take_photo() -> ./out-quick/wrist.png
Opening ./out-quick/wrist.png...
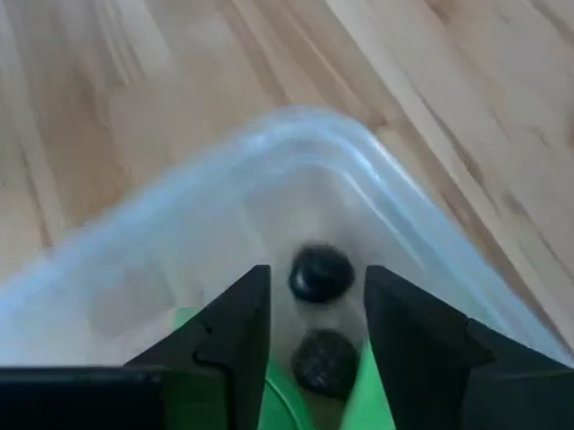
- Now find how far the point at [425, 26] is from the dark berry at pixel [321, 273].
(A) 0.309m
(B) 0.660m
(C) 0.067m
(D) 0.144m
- (D)
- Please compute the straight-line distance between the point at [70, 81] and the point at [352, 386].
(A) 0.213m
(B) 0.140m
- (A)
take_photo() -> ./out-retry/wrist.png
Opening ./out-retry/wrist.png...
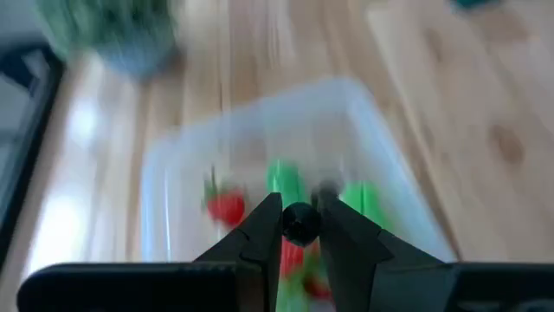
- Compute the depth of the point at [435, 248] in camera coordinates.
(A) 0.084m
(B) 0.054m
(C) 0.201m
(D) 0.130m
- (C)
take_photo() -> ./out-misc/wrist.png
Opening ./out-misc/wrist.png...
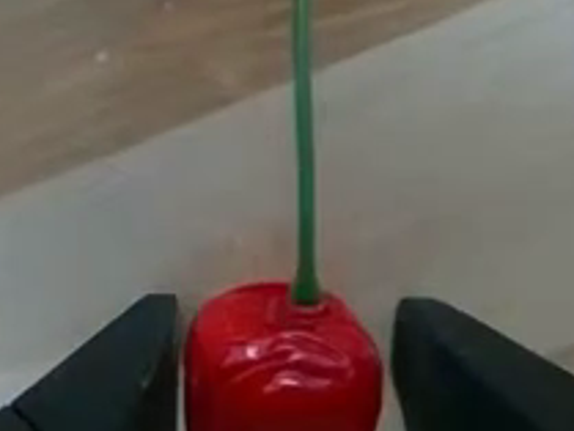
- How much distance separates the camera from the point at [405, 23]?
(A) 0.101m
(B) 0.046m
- (A)
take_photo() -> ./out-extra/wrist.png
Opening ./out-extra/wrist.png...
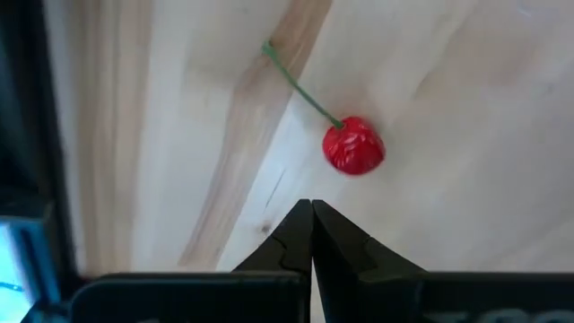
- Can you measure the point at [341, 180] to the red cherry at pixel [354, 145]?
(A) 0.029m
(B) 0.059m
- (A)
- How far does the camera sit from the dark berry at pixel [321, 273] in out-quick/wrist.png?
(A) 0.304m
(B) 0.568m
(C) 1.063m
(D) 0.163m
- (D)
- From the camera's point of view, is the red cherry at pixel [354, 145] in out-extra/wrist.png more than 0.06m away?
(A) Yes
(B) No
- (A)
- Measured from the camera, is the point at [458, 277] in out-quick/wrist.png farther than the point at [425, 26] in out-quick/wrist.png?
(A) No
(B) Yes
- (A)
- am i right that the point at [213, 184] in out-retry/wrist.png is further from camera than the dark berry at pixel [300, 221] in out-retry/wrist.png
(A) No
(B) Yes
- (B)
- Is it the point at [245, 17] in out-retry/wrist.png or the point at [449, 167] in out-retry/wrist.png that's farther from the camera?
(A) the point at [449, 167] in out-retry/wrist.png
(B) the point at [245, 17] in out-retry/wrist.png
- (B)
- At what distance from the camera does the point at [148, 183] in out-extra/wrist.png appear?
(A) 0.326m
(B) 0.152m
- (B)
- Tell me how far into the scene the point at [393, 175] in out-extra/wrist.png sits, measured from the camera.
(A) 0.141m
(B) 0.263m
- (A)
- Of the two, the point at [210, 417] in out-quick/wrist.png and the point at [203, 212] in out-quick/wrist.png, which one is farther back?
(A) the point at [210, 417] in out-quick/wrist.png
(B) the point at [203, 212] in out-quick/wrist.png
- (B)
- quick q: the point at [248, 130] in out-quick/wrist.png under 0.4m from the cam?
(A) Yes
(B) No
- (A)
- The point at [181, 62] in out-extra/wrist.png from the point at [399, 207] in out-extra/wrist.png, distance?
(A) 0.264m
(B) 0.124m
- (B)
